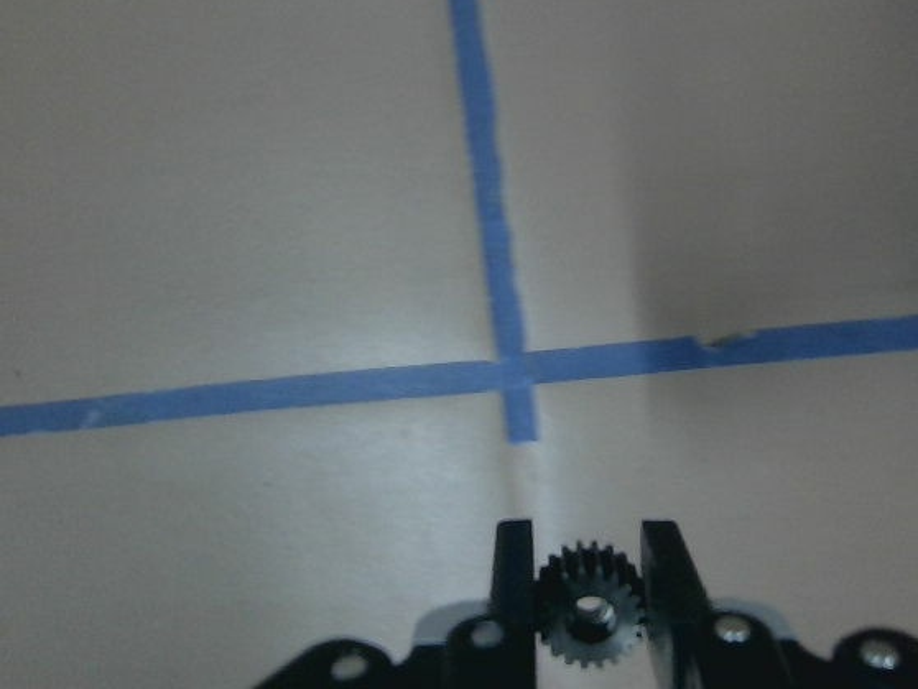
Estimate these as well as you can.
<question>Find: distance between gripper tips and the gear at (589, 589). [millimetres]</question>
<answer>16 millimetres</answer>
